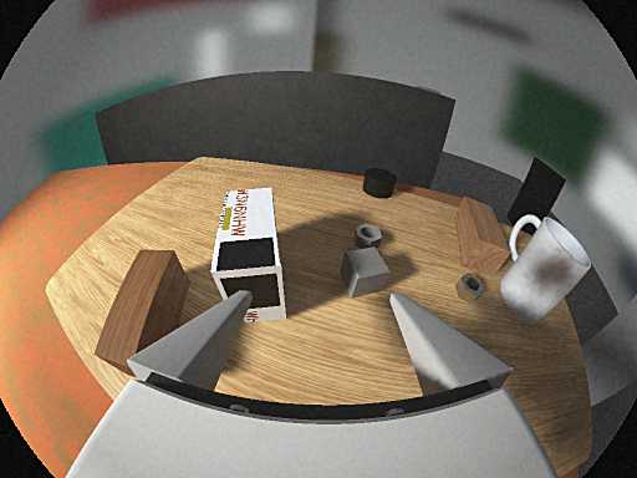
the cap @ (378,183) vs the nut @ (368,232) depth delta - 56 millimeters
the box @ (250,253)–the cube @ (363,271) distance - 85 millimeters
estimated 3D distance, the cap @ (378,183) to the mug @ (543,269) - 229 millimeters
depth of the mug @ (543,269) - 129 millimeters
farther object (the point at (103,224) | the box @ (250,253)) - the point at (103,224)
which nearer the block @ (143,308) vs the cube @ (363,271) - the block
